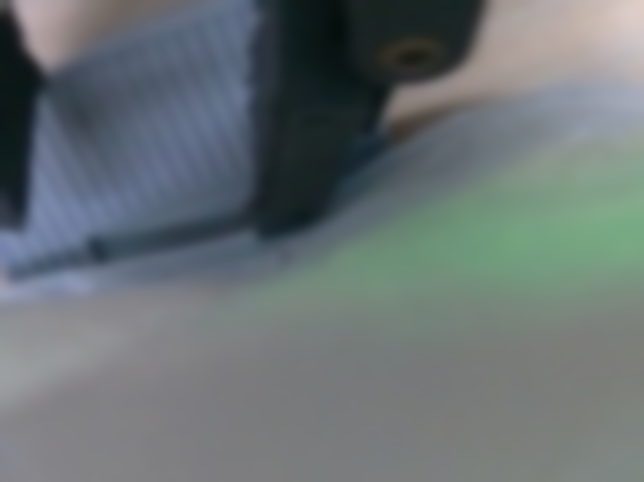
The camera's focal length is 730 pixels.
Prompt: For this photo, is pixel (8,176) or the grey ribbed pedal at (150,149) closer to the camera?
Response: pixel (8,176)

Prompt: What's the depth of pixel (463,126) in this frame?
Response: 10.7 cm

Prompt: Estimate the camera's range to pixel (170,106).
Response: 10.1 cm

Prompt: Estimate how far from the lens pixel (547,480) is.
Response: 11.0 cm

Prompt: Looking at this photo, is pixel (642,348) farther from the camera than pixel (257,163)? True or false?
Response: true

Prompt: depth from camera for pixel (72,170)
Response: 10.4 cm

